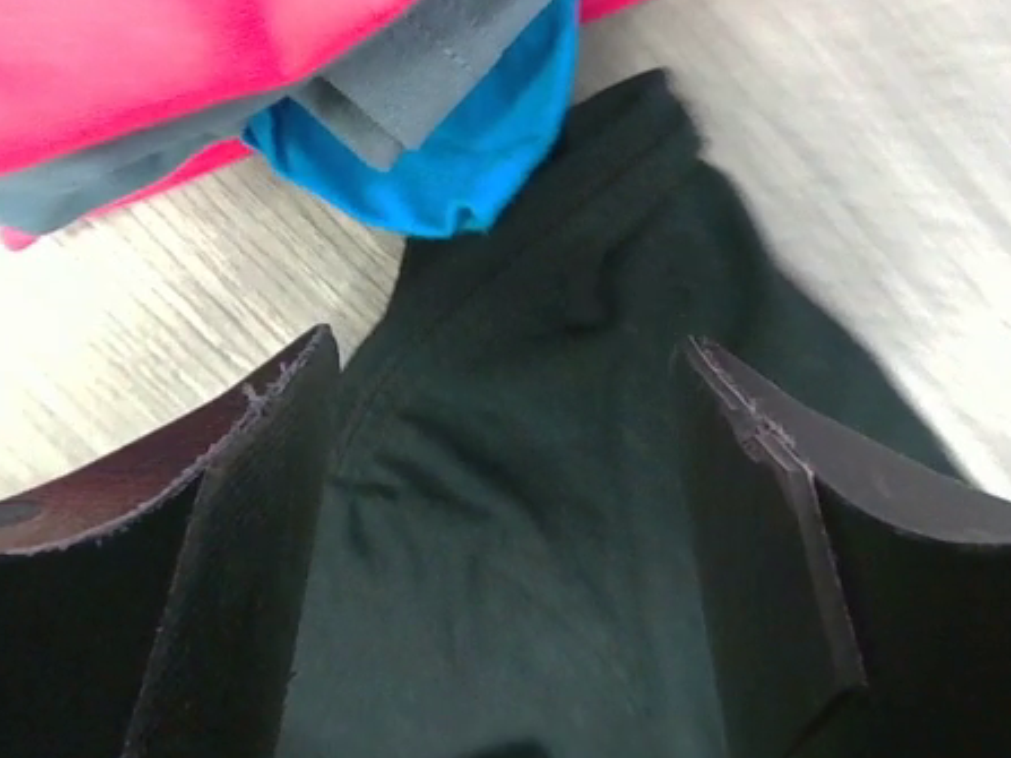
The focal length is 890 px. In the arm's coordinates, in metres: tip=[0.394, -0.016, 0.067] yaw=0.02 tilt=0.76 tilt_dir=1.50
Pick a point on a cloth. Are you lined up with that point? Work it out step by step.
Cloth: at (500, 612)
Where the gripper would land, going straight down: (495, 310)
Gap right in the image ~ 0.002 m
Gap up in the image ~ -0.074 m
Image right, in the arm's axes = (cos(yaw), sin(yaw)) = (cos(0.02), sin(0.02)) = (1.000, 0.020)
Image up, in the arm's axes = (-sin(yaw), cos(yaw)) = (-0.020, 1.000)
Move = gap right * image right + gap up * image up = 0.002 * (1.000, 0.020) + (-0.074) * (-0.020, 1.000) = (0.003, -0.074) m
New position = tip + move = (0.394, -0.016) + (0.003, -0.074) = (0.397, -0.090) m
Length of the move = sqrt(0.003**2 + (-0.074)**2) = 0.074 m
Lined up (within 0.02 m)? 0.074 >= 0.02, so no
